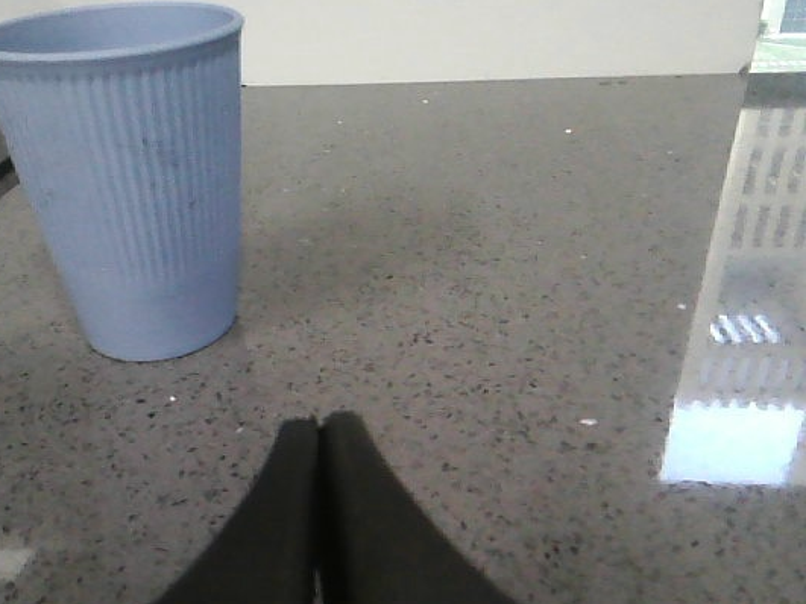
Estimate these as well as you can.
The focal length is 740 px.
up-down alignment to the light blue ribbed cup, tool frame = up by 2.0cm
L/R of the light blue ribbed cup w.r.t. gripper = left
forward gap from the jaw tips along the approach axis to the light blue ribbed cup = 11.2cm
